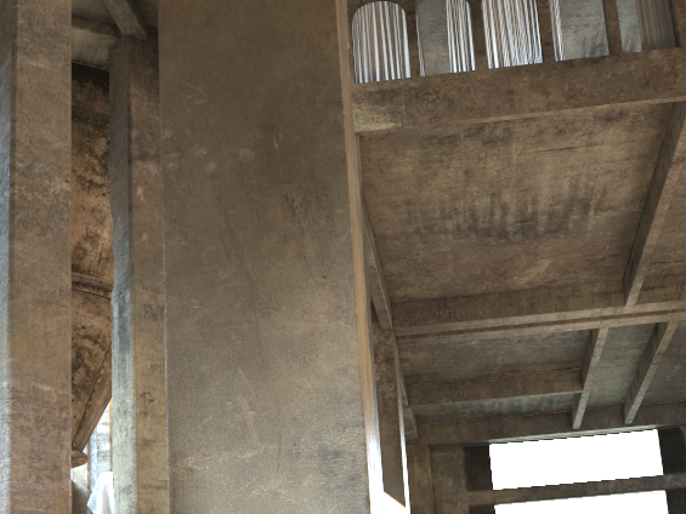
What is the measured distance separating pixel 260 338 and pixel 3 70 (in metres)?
1.95

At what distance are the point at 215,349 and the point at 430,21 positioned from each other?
15.4 meters

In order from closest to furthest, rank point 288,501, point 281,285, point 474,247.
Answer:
1. point 288,501
2. point 281,285
3. point 474,247

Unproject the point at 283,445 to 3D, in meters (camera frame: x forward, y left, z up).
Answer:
(5.73, 0.33, -1.01)

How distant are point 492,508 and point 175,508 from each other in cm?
2411

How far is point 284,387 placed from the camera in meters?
5.86

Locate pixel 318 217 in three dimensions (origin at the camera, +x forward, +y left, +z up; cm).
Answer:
(625, 14, 21)

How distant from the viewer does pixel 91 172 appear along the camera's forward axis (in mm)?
8701

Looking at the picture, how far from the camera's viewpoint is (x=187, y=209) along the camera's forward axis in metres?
6.39

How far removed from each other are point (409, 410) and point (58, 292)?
21.3 meters

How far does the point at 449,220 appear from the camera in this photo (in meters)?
18.1

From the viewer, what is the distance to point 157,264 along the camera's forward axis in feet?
25.1

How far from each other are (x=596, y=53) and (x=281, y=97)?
1619 cm

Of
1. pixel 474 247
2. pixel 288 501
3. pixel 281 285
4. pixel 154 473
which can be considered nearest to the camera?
pixel 288 501

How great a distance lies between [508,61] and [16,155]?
10153 mm

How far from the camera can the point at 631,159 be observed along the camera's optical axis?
16569 mm

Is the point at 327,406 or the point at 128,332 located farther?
the point at 128,332

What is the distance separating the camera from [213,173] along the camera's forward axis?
6456 mm

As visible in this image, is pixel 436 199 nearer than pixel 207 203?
No

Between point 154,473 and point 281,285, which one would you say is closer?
point 281,285

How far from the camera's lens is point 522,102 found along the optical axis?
561 inches

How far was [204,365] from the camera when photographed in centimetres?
598

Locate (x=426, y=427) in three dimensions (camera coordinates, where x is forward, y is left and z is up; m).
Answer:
(29.48, -2.33, -4.70)
